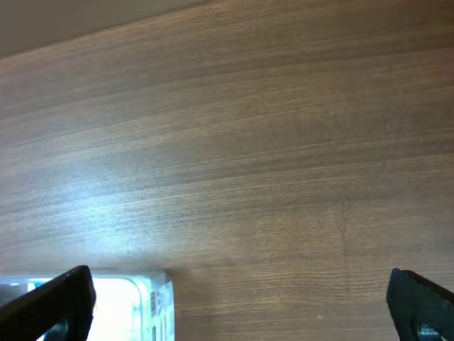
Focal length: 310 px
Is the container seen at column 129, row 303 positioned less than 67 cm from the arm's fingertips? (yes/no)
yes
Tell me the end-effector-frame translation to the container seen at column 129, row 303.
12.5 cm to the left; 18.6 cm down; 15.7 cm forward
